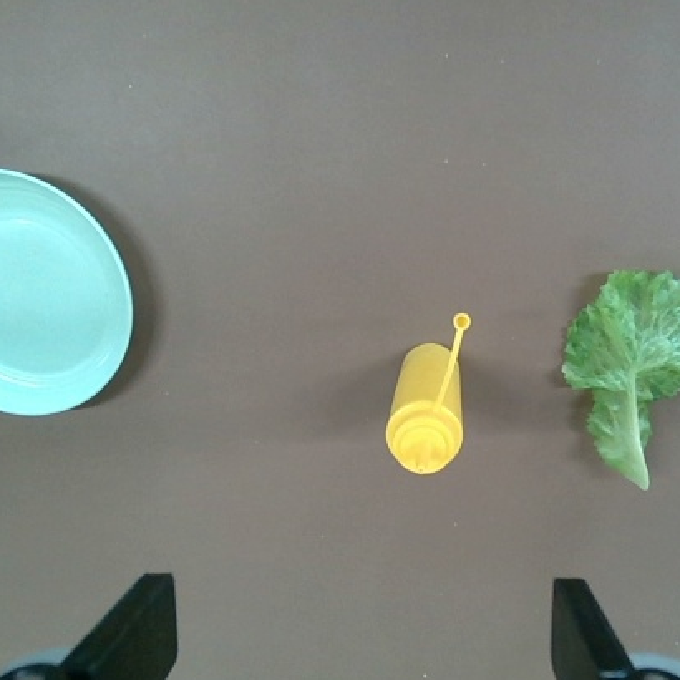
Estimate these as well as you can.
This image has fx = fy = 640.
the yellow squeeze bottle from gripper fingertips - 225mm
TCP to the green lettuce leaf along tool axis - 341mm
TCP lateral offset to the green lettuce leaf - 199mm to the right
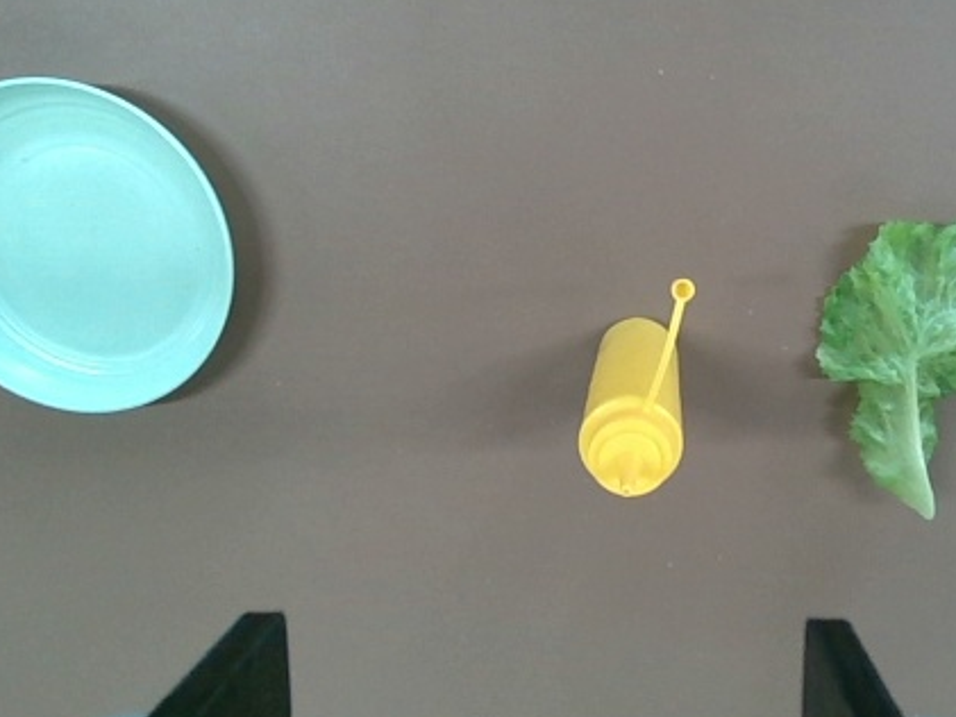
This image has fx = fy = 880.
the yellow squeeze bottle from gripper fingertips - 235mm
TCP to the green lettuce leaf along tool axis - 345mm
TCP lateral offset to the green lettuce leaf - 198mm to the right
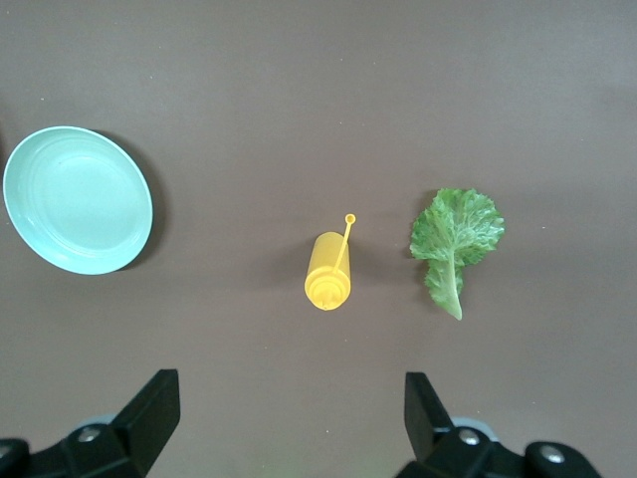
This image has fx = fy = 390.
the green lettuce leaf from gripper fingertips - 397mm
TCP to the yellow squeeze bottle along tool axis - 225mm
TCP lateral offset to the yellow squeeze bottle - 21mm to the right
